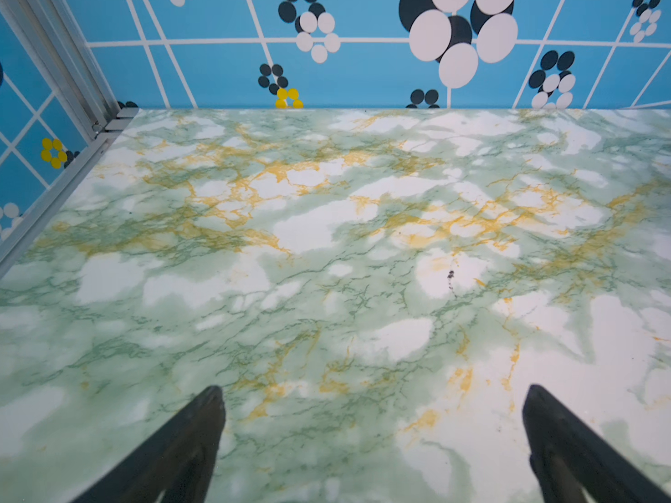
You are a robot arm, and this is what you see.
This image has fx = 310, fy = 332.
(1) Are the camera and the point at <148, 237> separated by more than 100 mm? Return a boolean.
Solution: true
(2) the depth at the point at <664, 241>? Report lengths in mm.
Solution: 250 mm
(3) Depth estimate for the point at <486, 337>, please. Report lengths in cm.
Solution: 20.5 cm
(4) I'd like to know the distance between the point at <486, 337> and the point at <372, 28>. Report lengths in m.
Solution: 0.364 m
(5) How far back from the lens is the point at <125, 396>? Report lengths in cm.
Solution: 19.1 cm
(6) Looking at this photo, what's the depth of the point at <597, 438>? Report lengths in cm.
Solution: 6.8 cm
